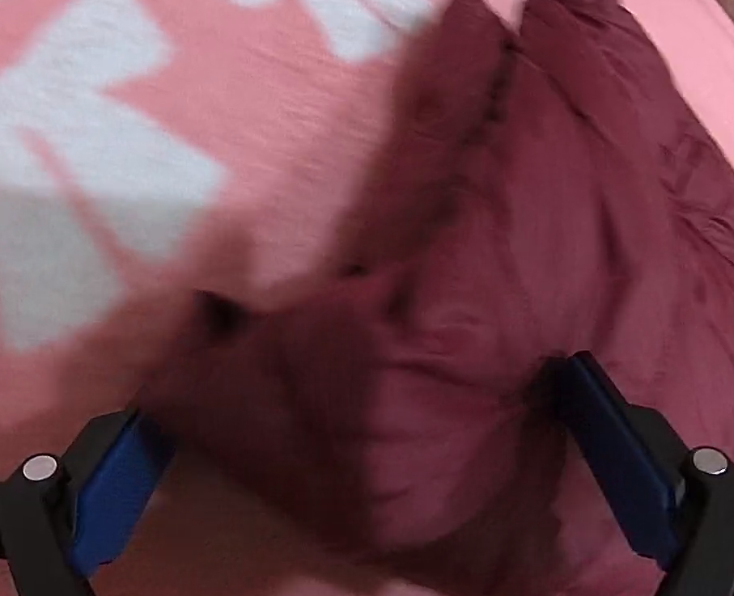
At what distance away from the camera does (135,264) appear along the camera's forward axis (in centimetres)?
12.4

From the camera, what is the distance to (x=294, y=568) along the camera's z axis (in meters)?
0.119

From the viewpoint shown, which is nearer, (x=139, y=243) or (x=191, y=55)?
(x=139, y=243)

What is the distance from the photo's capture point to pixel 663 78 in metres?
0.189

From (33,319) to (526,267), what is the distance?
0.401 feet

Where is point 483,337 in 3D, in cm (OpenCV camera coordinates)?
(2.4, 0.8, 10.0)

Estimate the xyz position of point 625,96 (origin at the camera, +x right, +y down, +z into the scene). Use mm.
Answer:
(99, -73, 158)

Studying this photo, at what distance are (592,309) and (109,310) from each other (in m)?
0.126

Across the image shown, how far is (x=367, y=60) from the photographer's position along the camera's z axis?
185 millimetres

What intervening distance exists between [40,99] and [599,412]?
0.173 m

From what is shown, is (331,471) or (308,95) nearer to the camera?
(331,471)

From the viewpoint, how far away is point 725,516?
0.057m

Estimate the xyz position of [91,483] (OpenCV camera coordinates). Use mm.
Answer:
(-46, 33, 72)

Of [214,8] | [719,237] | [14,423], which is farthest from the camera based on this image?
[719,237]

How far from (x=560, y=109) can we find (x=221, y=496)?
0.146 meters

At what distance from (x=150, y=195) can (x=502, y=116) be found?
10.4 centimetres

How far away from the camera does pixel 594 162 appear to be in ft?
0.439

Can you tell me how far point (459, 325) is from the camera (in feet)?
0.319

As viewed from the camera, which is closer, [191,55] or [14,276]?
[14,276]

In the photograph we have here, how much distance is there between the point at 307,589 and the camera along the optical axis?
11.8 cm

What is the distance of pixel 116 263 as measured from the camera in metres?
0.122

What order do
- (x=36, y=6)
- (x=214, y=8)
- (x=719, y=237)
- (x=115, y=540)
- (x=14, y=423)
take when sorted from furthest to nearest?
(x=719, y=237) → (x=214, y=8) → (x=36, y=6) → (x=14, y=423) → (x=115, y=540)

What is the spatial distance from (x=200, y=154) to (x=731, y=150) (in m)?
0.474
